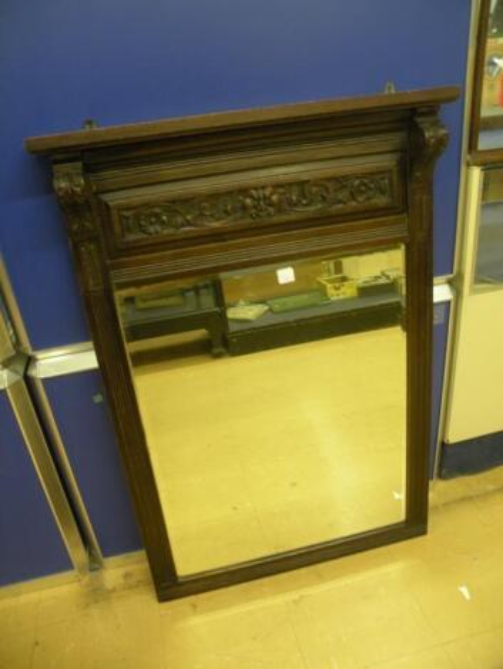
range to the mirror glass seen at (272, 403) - 1.69 metres
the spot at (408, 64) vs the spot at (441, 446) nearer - the spot at (408, 64)
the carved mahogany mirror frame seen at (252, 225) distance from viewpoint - 1.32 metres
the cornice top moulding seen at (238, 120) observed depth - 1.19 metres
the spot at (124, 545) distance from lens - 1.74 metres
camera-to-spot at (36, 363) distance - 1.44 metres
